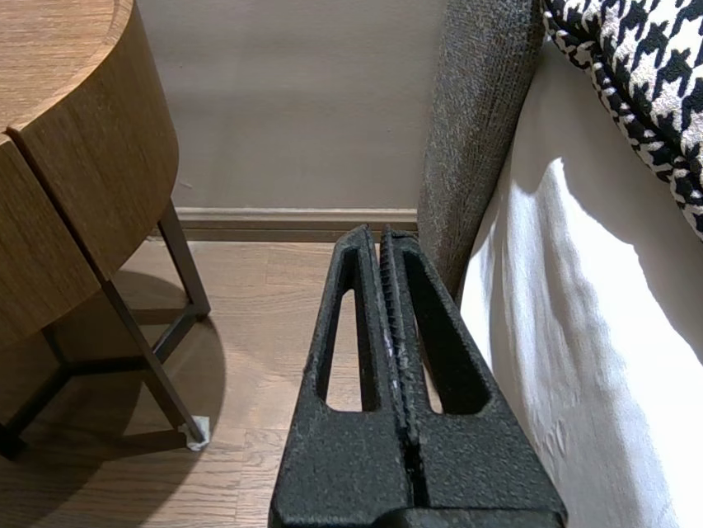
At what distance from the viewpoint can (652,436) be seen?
251 mm

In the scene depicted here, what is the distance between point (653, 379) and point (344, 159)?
1.889 feet

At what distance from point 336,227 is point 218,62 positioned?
355 mm

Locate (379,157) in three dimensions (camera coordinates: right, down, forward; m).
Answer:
(0.038, -0.151, 0.764)

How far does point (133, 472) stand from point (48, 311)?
44.0 centimetres

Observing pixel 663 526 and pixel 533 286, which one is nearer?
pixel 663 526

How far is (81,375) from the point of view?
0.830 m

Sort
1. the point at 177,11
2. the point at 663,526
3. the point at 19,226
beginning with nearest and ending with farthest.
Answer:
the point at 663,526
the point at 19,226
the point at 177,11

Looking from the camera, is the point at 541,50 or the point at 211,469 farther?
the point at 211,469

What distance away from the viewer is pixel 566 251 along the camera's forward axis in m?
0.331

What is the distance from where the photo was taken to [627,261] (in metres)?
0.290

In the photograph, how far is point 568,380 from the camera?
0.324 meters

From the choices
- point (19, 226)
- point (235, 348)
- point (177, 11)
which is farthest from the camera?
point (235, 348)

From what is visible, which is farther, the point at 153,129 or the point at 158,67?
the point at 158,67

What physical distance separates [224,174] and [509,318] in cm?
55.4

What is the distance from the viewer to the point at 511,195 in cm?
41.0

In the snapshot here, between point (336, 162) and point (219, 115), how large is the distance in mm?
179

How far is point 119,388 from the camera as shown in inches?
32.73

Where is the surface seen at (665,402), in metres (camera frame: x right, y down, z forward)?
(0.142, 0.063, 0.251)

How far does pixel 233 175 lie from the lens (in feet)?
2.704

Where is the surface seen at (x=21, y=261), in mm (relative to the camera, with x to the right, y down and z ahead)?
(-235, -2, 360)

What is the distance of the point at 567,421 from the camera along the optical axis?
1.054 feet

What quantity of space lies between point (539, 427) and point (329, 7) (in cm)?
49.0
